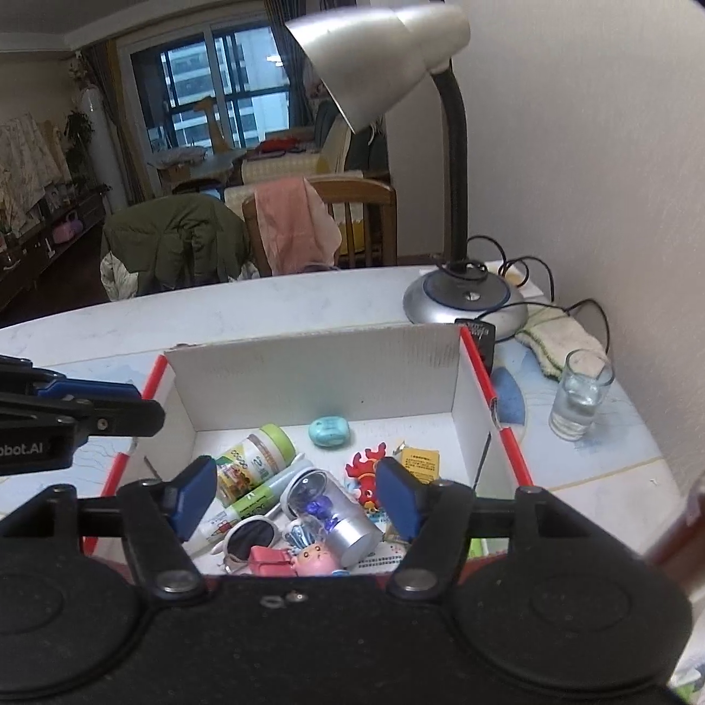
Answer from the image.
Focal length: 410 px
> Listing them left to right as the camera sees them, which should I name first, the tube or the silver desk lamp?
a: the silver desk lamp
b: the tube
b
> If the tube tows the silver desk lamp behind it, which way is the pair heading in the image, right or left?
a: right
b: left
b
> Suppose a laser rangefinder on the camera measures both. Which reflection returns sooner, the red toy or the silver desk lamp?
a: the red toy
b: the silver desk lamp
a
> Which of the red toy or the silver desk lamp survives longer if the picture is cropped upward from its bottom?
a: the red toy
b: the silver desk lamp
b
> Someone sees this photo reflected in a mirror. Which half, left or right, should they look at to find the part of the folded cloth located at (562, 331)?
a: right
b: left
b
